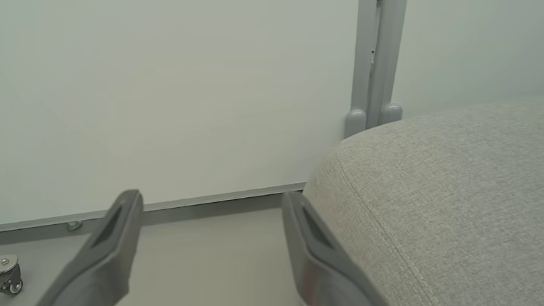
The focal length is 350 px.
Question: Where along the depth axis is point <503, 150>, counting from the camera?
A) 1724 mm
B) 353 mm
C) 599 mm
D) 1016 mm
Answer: B

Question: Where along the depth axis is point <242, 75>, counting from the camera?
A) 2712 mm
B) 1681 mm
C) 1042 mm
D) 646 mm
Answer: D

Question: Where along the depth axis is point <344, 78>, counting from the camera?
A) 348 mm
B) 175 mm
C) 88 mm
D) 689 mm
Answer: D

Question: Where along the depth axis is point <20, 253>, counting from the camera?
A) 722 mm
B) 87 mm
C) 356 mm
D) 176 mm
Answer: A

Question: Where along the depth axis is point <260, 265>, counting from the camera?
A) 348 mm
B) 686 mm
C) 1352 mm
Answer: B

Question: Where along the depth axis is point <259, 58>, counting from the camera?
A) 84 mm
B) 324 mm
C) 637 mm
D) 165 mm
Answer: C

